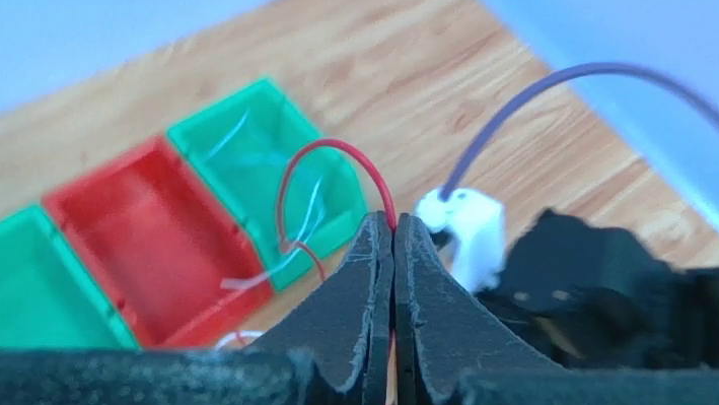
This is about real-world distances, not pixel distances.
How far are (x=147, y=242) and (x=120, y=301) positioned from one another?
4.54 inches

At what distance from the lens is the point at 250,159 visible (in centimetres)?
71.2

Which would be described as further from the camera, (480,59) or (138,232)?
(480,59)

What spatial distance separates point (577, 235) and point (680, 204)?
525mm

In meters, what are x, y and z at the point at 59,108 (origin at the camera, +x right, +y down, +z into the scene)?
(-0.320, -0.102, 0.713)

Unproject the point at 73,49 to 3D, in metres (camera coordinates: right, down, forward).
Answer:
(-0.301, -0.162, 0.698)

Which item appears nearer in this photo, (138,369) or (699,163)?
(138,369)

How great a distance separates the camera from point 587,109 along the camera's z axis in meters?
0.819

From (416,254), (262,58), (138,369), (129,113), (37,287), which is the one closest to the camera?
(138,369)

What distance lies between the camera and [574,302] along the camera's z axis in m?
0.306

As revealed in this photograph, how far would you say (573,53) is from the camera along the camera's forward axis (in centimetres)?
87.8

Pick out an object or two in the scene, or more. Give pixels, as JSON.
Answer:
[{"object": "red cable", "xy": [324, 142]}]

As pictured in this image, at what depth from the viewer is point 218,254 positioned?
65.7cm

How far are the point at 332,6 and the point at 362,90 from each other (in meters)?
0.138

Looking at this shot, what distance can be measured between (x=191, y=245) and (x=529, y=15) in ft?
1.859

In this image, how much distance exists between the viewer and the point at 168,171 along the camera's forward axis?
0.638 metres

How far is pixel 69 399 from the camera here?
3.3cm

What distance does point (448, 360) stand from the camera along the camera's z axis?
0.074m
